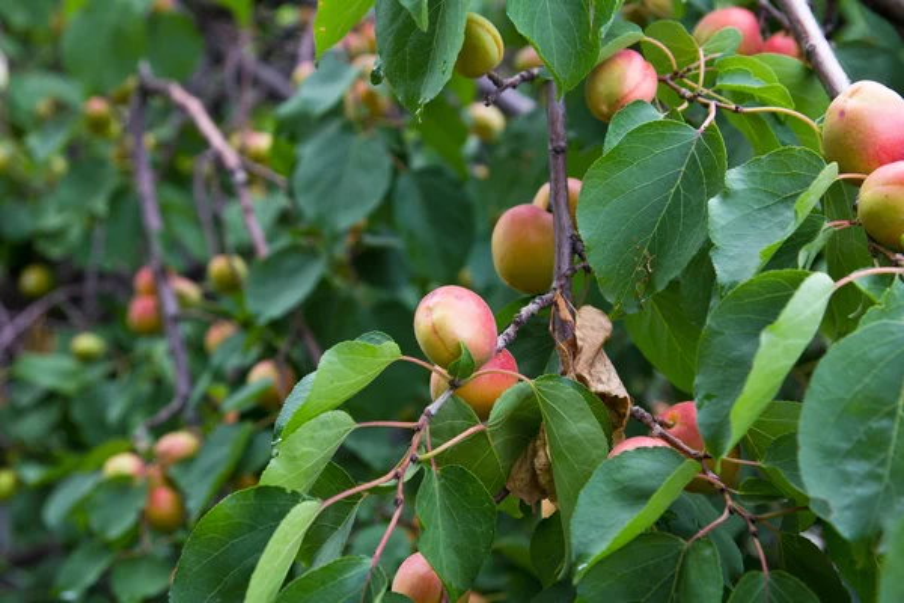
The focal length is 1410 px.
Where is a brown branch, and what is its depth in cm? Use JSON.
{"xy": [157, 267], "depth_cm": 118.6}
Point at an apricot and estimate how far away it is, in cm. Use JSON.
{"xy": [525, 249], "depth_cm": 64.6}
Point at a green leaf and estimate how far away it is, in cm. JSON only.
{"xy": [648, 207], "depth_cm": 59.3}
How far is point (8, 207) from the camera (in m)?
1.579
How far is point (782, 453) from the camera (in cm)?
54.9
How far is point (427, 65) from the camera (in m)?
0.613
